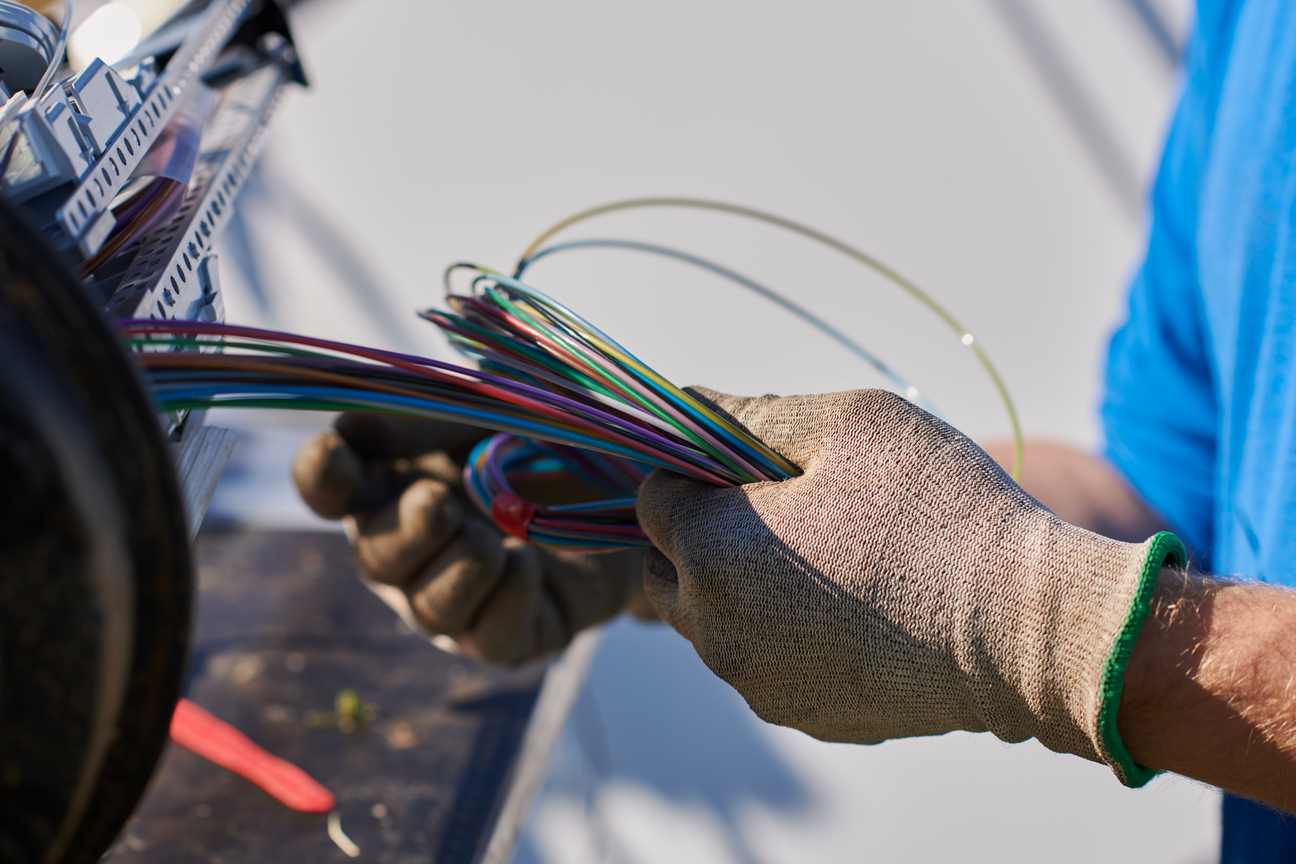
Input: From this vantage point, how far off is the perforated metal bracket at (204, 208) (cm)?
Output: 33.8 centimetres or so.
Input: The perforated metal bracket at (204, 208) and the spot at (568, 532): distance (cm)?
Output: That's roughly 18.1 centimetres.
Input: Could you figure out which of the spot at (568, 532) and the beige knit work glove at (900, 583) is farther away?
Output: The spot at (568, 532) is more distant.
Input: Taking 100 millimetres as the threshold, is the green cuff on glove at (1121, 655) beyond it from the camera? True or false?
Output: True.
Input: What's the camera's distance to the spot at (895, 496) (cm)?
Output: Its depth is about 33.1 centimetres.
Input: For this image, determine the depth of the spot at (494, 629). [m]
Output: Its depth is about 0.489 metres.
